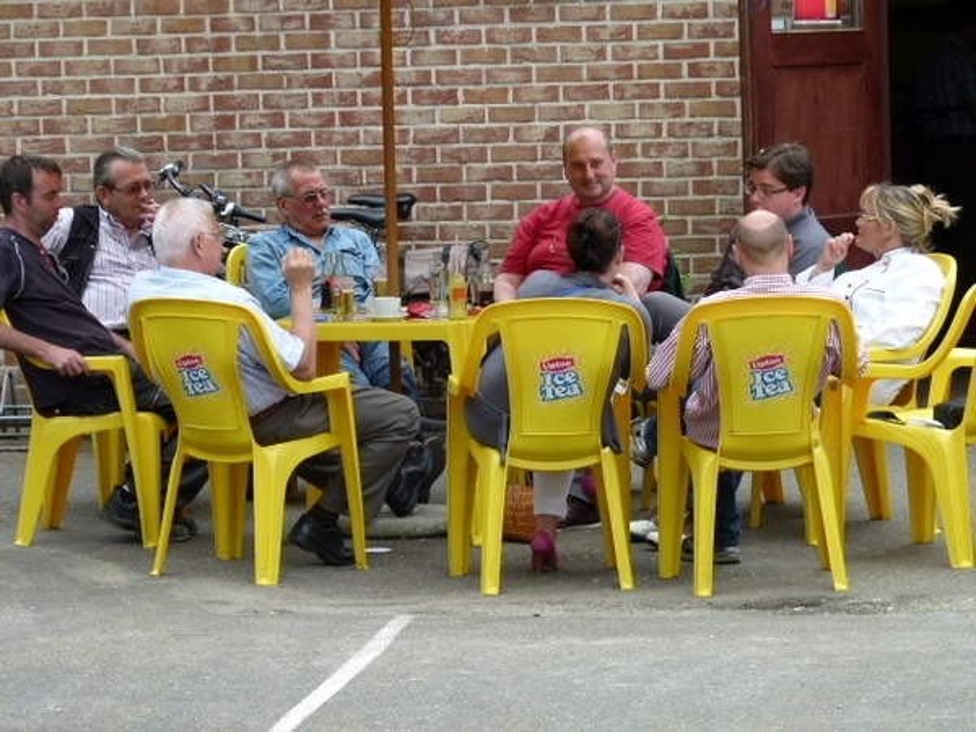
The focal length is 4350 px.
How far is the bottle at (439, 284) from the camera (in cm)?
1353.1
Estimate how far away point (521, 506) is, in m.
14.105
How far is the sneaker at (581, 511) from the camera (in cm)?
1393.7
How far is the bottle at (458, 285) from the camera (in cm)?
1335.1
